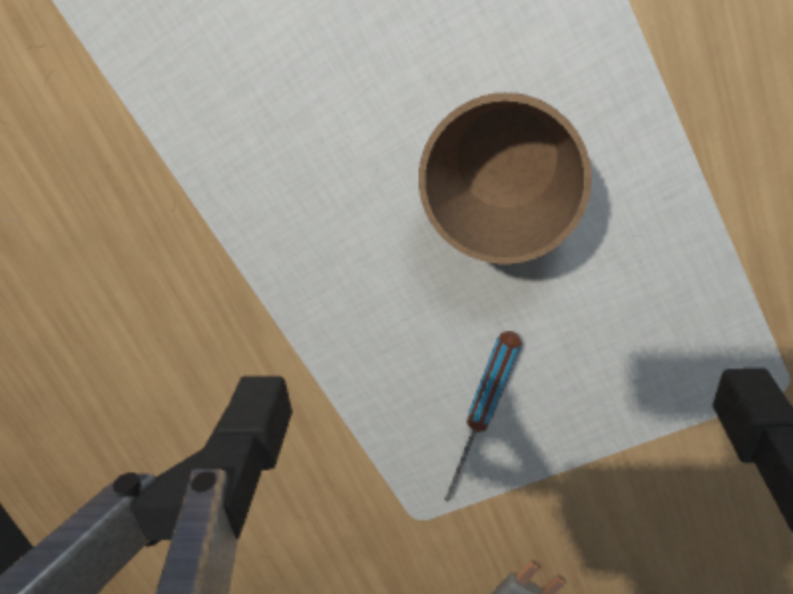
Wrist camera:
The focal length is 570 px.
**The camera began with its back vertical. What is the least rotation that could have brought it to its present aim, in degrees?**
63°

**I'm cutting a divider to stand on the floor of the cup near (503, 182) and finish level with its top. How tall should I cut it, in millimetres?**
58 mm

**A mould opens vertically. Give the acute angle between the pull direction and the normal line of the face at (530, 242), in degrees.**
85°

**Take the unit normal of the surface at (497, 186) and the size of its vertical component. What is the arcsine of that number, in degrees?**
90°

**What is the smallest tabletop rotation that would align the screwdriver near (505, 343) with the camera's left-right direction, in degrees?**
75°

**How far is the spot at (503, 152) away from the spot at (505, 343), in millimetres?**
111 mm

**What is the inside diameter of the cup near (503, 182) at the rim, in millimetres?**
70 mm

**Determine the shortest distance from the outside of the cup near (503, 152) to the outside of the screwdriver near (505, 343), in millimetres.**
70 mm

